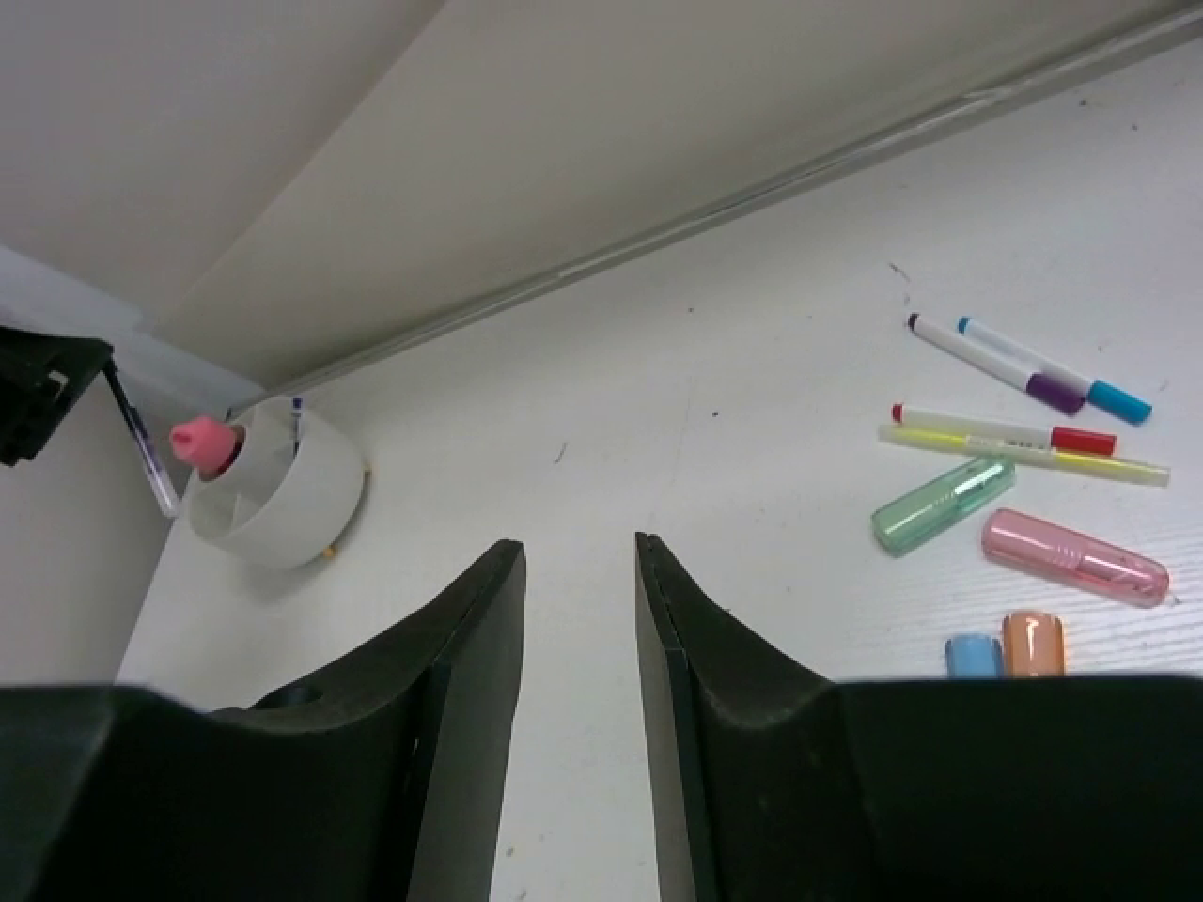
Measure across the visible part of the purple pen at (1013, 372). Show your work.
Real span ≈ 12.2 cm
Edge pixels: (908, 318), (1081, 407)
Span in pixels = sqrt((1081 - 908)^2 + (407 - 318)^2) = 195 px
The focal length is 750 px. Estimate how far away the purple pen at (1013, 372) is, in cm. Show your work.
Distance = focal length * real span / span in pixels = 750 * 12.2 / 195 = 46.9 cm
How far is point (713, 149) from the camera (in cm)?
64.4
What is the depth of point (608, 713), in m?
0.481
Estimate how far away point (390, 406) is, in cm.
77.1
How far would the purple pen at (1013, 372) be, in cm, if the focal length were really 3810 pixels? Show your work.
Distance = focal length * real span / span in pixels = 3810 * 12.2 / 195 = 238.4 cm
